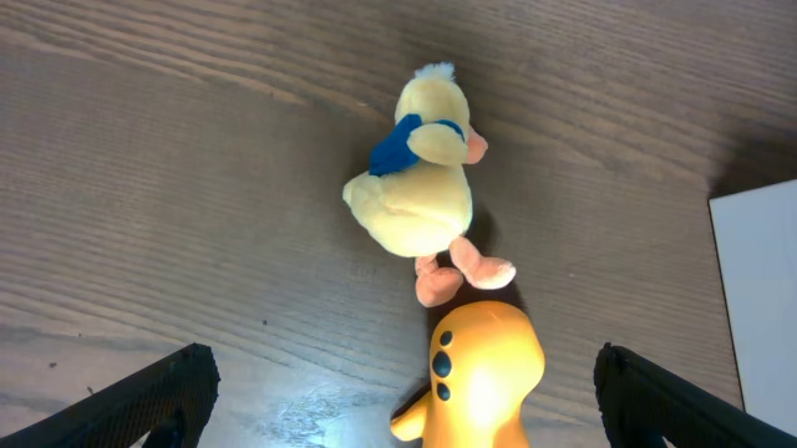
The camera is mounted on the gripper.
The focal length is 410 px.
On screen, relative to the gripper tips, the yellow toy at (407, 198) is higher.
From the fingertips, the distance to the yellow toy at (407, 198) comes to 13.6 cm.
